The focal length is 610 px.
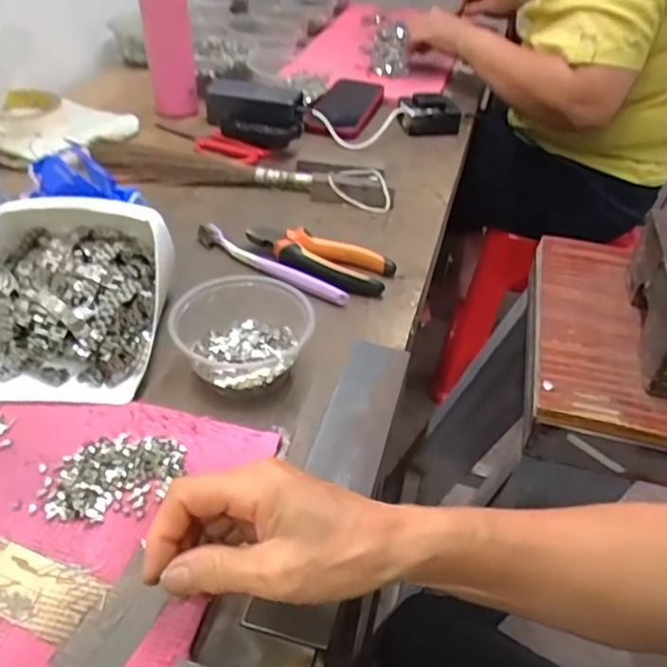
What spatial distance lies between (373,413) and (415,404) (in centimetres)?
99.9

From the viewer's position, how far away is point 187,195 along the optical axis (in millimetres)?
716

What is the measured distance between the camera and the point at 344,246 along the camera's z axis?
1.965 ft

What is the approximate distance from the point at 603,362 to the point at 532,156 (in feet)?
1.959

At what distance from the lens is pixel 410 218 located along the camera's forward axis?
69.2 centimetres

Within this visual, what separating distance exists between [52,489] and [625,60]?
92.1 centimetres

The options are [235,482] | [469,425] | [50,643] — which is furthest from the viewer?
[469,425]

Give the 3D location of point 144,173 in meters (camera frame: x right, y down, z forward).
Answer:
(-0.221, -0.187, 0.715)

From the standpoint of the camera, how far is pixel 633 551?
32.0 cm

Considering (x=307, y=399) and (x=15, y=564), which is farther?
(x=307, y=399)

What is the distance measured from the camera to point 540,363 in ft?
1.856

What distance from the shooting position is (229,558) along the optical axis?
28.8cm

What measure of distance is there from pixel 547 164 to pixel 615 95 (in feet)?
0.521

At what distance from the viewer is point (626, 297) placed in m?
0.651

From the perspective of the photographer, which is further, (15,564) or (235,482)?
(15,564)

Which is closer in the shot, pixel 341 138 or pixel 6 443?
pixel 6 443

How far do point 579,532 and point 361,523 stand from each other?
0.125 meters

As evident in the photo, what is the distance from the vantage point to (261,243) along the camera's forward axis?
609mm

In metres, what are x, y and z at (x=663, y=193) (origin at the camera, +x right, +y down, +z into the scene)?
(0.597, -0.253, 1.106)

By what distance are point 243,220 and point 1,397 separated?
35.8 centimetres

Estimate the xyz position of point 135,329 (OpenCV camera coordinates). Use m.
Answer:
(-0.155, -0.003, 0.478)

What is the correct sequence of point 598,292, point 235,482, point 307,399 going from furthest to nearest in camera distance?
1. point 598,292
2. point 307,399
3. point 235,482

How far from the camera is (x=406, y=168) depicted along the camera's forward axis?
2.504ft
